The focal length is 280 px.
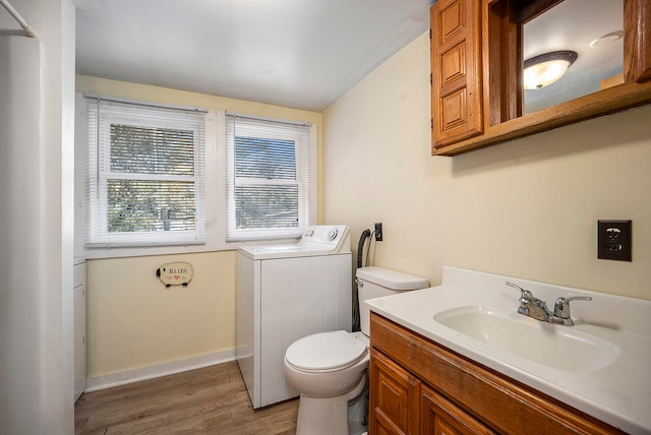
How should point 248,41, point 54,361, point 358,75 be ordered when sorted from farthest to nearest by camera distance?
point 358,75 → point 248,41 → point 54,361

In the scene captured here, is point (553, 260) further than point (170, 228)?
No

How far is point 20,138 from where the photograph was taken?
1218 millimetres

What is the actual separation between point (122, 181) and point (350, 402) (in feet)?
7.47

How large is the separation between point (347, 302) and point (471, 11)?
1.84 metres

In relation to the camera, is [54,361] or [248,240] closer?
[54,361]

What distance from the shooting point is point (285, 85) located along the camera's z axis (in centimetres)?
228

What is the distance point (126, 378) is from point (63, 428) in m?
0.91

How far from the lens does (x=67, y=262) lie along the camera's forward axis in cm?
133

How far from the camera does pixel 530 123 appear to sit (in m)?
1.01

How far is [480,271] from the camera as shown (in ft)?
4.32

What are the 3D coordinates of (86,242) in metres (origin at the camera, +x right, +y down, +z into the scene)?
(-1.75, 0.18, 2.04)

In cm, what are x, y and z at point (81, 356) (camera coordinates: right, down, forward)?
(-168, 96, 191)

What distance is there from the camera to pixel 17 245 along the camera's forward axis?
121 centimetres

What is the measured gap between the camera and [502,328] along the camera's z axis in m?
1.07

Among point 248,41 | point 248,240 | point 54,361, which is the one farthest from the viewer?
point 248,240

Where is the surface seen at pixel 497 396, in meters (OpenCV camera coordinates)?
(0.44, 0.46, 0.71)

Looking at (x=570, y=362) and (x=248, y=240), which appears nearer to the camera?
(x=570, y=362)

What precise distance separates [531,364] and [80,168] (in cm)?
276

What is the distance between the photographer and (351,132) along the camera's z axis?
2.37 m

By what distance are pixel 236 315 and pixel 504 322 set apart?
2.06 meters

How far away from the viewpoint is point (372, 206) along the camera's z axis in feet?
6.88

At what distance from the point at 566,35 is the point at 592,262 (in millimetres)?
843
